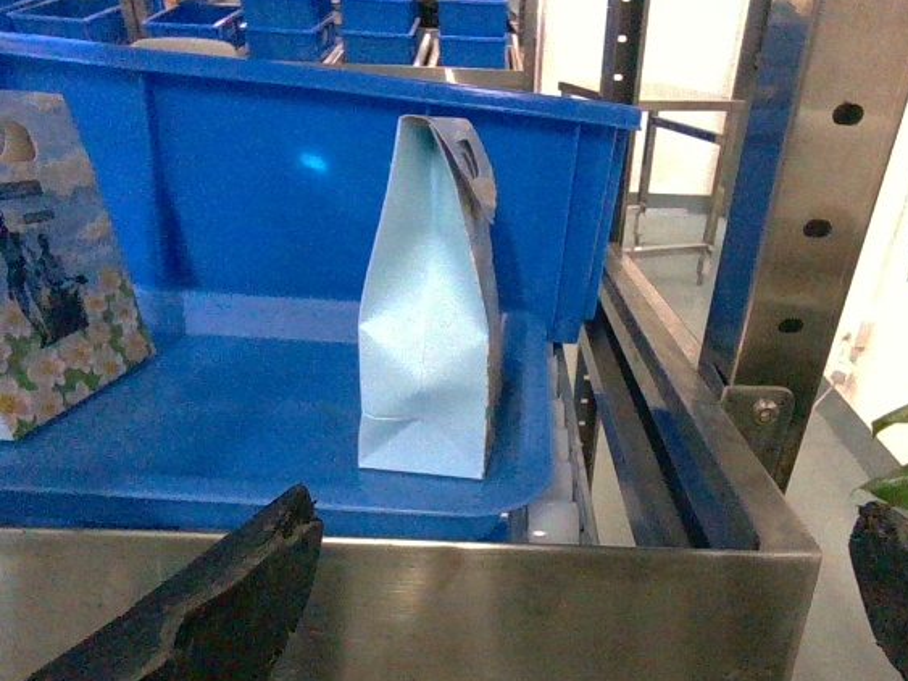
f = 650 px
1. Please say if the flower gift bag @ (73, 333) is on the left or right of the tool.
It's left for the flower gift bag @ (73, 333).
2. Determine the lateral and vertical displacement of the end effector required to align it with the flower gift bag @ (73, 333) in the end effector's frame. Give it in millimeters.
It's 255 millimeters left and 88 millimeters down in the gripper's frame.
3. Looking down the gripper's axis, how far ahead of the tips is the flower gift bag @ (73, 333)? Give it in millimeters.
223 millimeters forward.
